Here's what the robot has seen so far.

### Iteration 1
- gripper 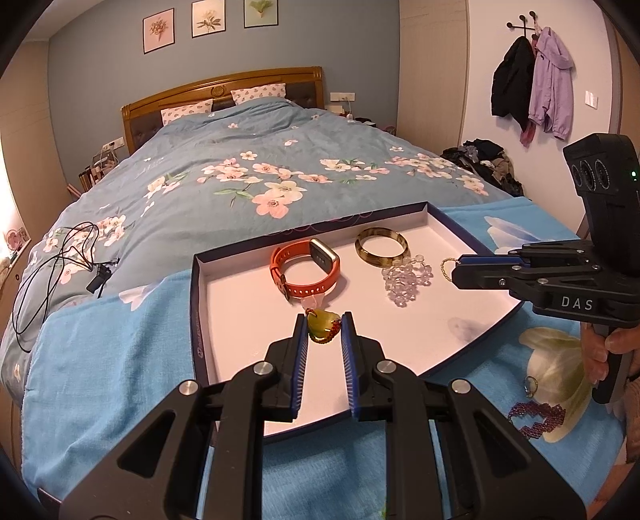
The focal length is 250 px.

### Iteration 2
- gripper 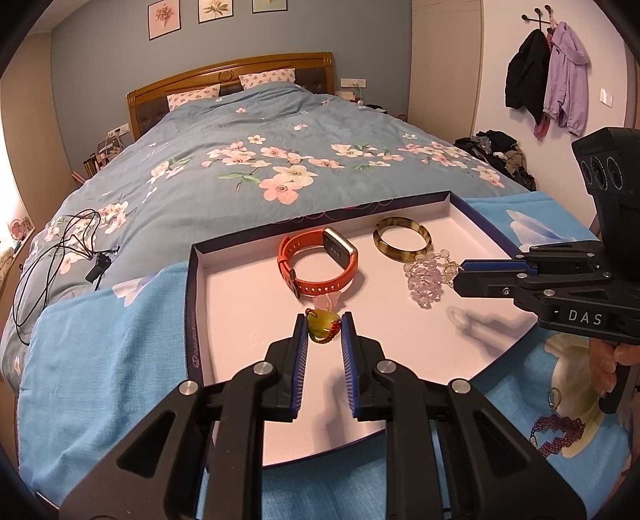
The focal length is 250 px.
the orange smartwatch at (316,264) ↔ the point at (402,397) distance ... 167 mm
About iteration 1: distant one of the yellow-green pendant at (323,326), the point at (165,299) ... The point at (165,299)
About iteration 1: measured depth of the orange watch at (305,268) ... 257 mm
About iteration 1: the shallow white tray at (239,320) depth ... 206 mm
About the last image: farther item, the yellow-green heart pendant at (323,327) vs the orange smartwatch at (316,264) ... The orange smartwatch
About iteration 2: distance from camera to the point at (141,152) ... 878 mm
